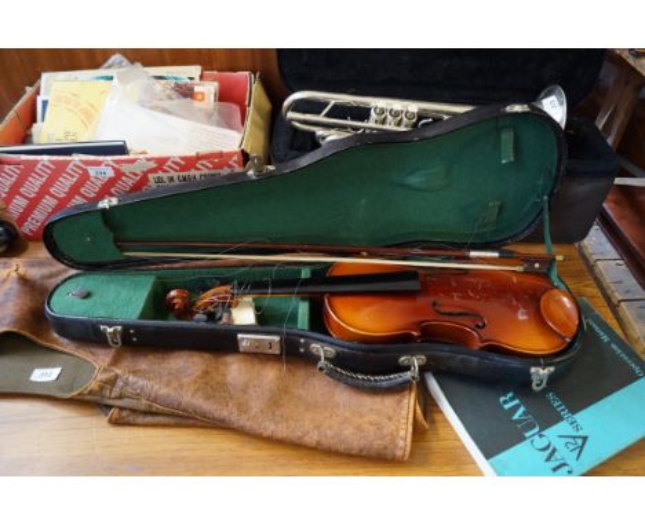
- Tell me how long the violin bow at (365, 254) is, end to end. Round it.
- The length of the violin bow at (365, 254) is about 0.67 m.
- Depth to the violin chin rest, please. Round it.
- Looking through the camera, the violin chin rest is about 0.89 m away.
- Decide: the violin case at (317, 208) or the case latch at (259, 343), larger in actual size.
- Comparing the real dimensions of the violin case at (317, 208) and the case latch at (259, 343), the bigger is the violin case.
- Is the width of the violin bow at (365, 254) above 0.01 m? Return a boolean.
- True
